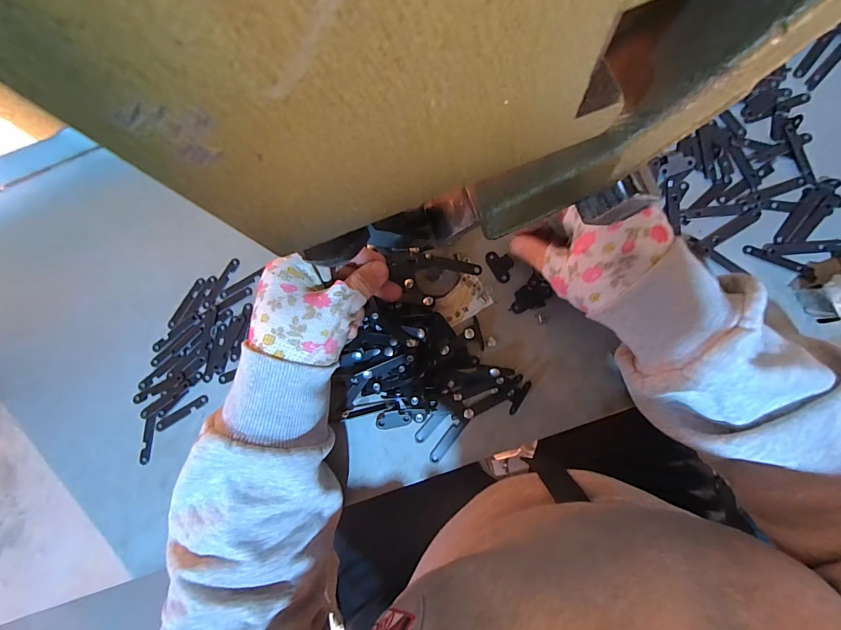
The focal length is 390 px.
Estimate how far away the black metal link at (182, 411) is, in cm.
34.6
